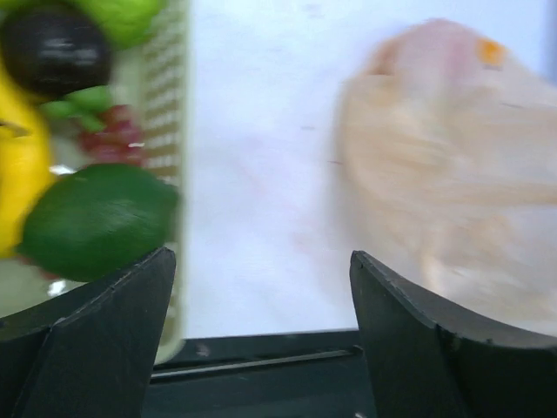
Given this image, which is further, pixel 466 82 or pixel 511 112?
pixel 466 82

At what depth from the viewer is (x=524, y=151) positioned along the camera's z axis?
0.283m

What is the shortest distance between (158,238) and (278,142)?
20.6 centimetres

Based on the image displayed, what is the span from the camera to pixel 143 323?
0.376 feet

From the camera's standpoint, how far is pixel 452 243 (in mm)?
500

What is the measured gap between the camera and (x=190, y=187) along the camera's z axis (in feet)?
1.097

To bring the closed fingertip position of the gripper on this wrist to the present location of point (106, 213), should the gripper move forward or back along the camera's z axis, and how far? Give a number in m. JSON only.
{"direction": "forward", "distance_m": 0.044}

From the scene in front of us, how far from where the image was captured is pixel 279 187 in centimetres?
38.9

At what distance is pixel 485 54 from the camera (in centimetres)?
40.9

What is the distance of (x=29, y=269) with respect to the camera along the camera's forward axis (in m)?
0.260

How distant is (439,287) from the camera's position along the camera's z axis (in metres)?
0.310

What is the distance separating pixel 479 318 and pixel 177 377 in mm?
315

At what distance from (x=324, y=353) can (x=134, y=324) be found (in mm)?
363

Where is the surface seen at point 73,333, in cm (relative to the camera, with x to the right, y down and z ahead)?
(-4.2, 2.5, 7.5)

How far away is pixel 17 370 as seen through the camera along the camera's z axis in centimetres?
5.9

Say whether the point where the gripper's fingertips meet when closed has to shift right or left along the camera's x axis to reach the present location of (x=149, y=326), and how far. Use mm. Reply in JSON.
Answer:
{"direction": "left", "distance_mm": 35}

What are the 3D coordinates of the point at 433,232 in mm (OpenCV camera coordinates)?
(124, 19, 302)

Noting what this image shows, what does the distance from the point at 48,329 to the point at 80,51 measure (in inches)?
7.80

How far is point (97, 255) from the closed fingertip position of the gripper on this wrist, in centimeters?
9.9

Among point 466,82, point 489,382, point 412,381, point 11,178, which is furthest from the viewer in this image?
point 466,82

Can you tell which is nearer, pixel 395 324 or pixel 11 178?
pixel 395 324

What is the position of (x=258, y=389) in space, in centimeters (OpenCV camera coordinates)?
(-2.0, 18.6, 38.3)

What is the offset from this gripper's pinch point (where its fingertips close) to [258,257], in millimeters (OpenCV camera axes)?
(-13, 30, 228)

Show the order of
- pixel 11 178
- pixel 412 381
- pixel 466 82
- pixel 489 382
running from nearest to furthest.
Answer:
pixel 489 382 < pixel 412 381 < pixel 11 178 < pixel 466 82

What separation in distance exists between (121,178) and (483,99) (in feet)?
1.078

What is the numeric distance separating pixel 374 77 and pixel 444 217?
18.5 centimetres

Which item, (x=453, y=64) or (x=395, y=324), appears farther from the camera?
(x=453, y=64)
